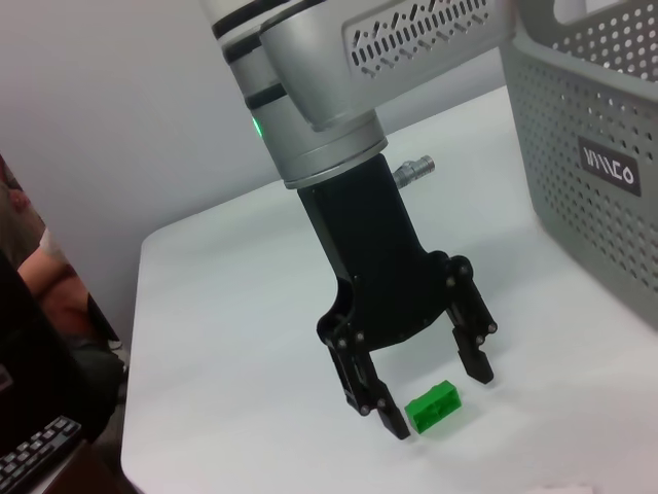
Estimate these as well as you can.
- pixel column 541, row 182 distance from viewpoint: 45.0 cm
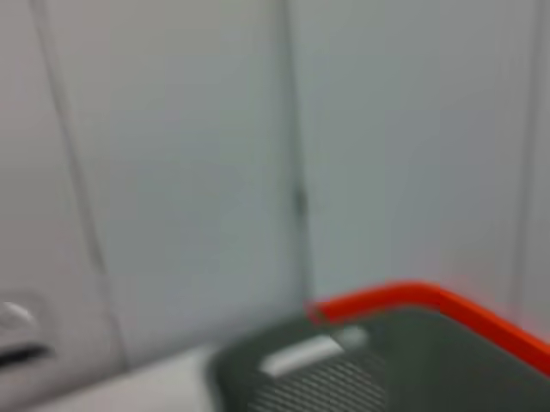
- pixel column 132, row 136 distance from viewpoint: 65.7 cm
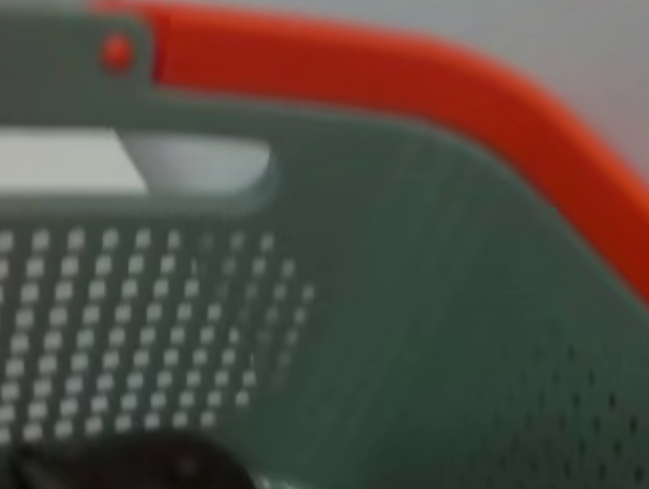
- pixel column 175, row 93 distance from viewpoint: 33.9 cm
